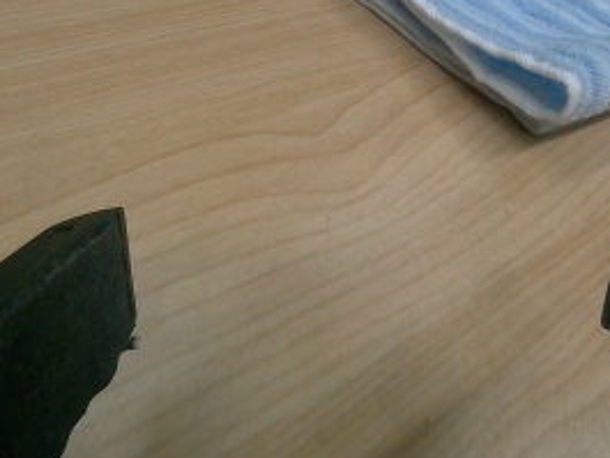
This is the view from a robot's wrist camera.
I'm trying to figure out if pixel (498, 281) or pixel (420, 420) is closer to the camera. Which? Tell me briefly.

That would be pixel (420, 420).

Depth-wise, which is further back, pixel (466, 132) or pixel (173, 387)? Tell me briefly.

Pixel (466, 132) is farther.

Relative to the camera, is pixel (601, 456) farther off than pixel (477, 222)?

No.

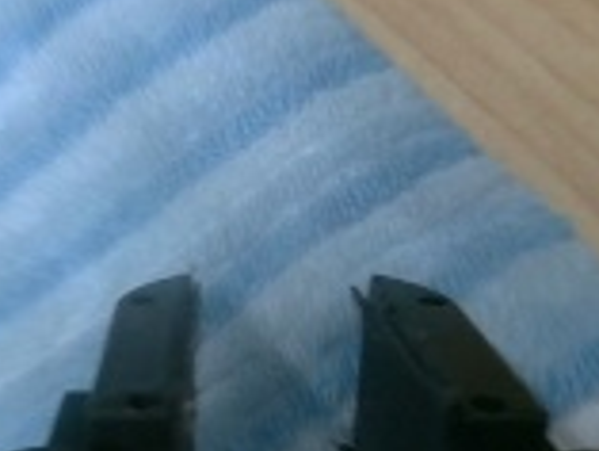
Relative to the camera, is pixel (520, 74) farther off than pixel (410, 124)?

Yes.

